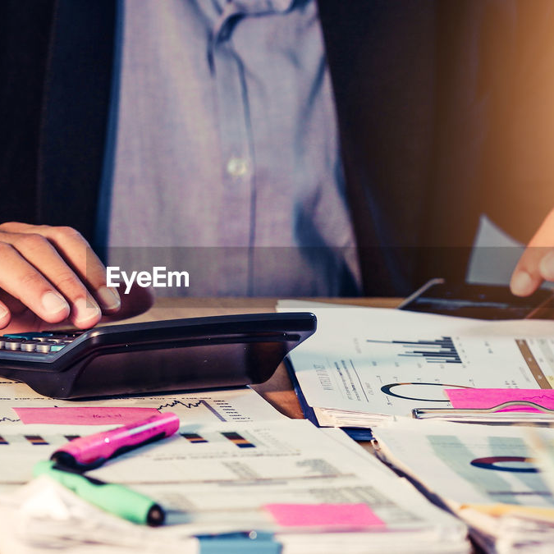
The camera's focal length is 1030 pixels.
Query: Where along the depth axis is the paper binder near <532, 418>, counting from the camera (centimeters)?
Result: about 56.2 centimeters
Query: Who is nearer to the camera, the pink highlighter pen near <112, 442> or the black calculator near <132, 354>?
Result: the pink highlighter pen
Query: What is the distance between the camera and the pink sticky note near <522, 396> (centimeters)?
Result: about 61.0 centimeters
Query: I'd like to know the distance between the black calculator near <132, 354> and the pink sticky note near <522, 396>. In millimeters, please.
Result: about 231 millimeters
